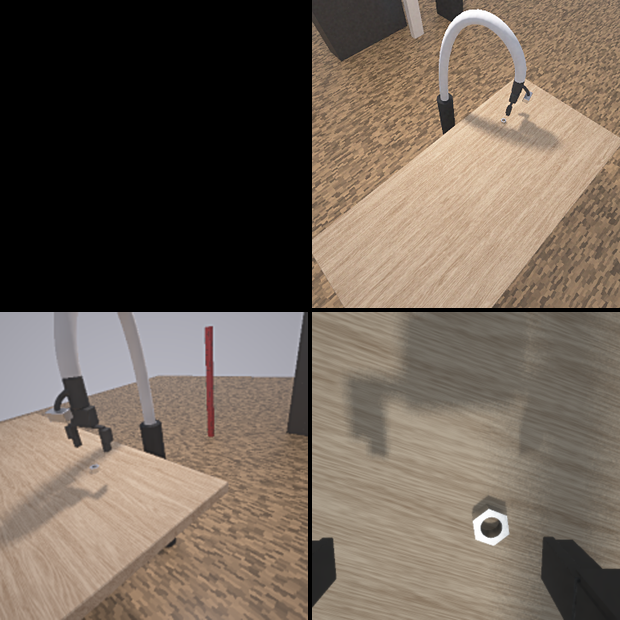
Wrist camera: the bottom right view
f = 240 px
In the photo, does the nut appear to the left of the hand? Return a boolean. false
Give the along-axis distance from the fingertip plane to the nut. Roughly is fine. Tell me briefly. About 3in along the axis.
